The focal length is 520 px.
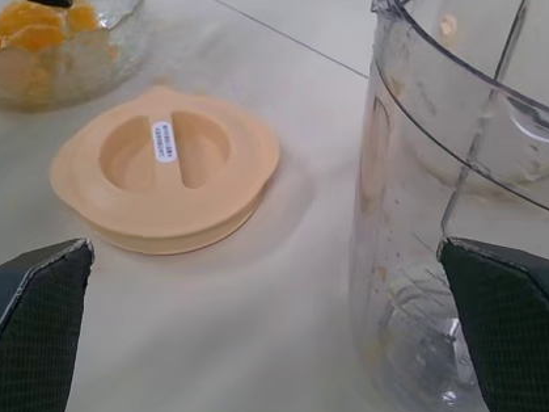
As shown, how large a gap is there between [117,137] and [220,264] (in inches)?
4.32

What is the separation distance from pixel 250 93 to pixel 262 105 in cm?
1.8

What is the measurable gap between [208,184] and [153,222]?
0.04 meters

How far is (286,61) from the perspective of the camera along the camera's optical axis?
41.2cm

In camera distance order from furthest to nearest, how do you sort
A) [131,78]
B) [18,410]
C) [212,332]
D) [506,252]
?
[131,78]
[212,332]
[506,252]
[18,410]

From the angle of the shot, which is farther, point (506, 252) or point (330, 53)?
point (330, 53)

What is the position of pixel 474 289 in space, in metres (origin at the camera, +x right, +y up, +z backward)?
(0.034, -0.014, -0.092)

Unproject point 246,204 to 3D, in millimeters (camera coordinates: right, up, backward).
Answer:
(-15, 1, -283)

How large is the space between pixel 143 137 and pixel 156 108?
20 millimetres

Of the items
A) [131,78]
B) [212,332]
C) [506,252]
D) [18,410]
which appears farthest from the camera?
[131,78]

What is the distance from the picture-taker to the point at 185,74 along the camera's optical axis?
39.7cm

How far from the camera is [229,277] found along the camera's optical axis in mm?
268

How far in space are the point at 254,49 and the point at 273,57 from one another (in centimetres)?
1.9

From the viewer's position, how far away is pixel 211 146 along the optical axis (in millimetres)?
326

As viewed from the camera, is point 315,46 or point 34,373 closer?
point 34,373

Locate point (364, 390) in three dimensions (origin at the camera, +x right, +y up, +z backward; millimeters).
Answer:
(39, -80, -228)

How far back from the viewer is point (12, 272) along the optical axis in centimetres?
7.3

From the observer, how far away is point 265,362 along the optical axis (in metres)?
0.23

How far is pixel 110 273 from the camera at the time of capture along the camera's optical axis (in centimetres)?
26.6

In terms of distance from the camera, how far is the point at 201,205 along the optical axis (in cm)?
28.1

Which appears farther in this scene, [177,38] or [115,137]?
[177,38]

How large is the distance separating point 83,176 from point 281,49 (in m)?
0.21

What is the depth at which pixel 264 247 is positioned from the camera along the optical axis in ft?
0.93
